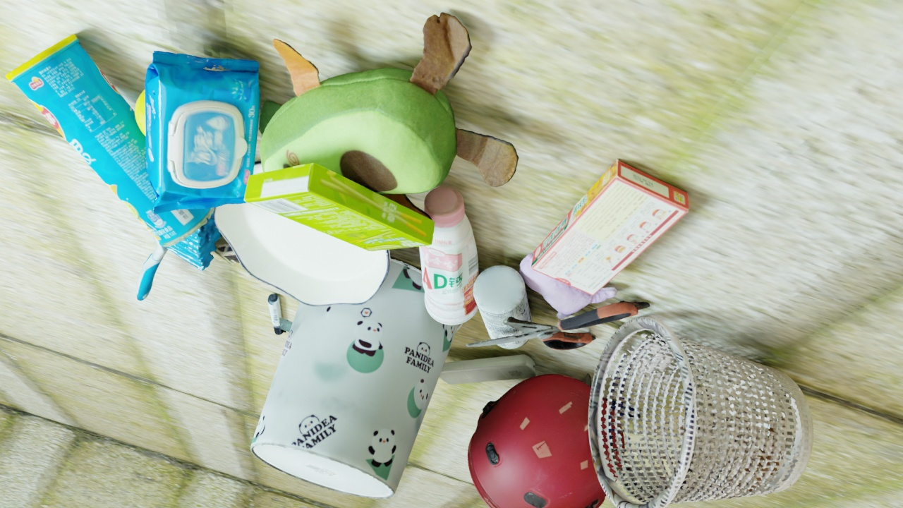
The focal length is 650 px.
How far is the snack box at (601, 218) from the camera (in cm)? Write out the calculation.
Edge pixels: (658, 178), (563, 282)
Physical size across the line of sight ≈ 13.7 cm
Size in pixels = sqrt((658 - 563)^2 + (282 - 178)^2) = 141 px
Depth = focal length * physical size / size in pixels = 650 * 13.7 / 141 = 63.2 cm
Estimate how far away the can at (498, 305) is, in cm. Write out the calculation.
Edge pixels: (494, 265), (509, 336)
Physical size across the line of sight ≈ 8.6 cm
Size in pixels = sqrt((509 - 494)^2 + (336 - 265)^2) = 73 px
Depth = focal length * physical size / size in pixels = 650 * 8.6 / 73 = 76.6 cm
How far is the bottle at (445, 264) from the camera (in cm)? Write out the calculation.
Edge pixels: (442, 185), (456, 325)
Physical size across the line of sight ≈ 15.7 cm
Size in pixels = sqrt((456 - 442)^2 + (325 - 185)^2) = 141 px
Depth = focal length * physical size / size in pixels = 650 * 15.7 / 141 = 72.4 cm
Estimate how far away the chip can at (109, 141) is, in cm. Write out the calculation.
Edge pixels: (38, 53), (184, 239)
Physical size across the line of sight ≈ 23.6 cm
Size in pixels = sqrt((184 - 38)^2 + (239 - 53)^2) = 236 px
Depth = focal length * physical size / size in pixels = 650 * 23.6 / 236 = 65.0 cm
